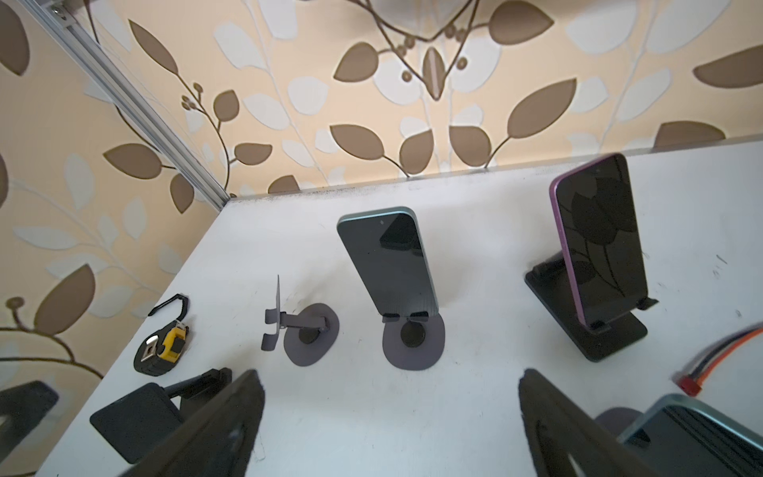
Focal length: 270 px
Query: If this photo were mirrored horizontally, which would appear on the right, the purple phone near [592, 196] or the teal phone near [380, 235]?
Result: the teal phone
Query: Is the purple phone near [592, 196] neither left of the centre nor in the exact middle of the photo?
Result: yes
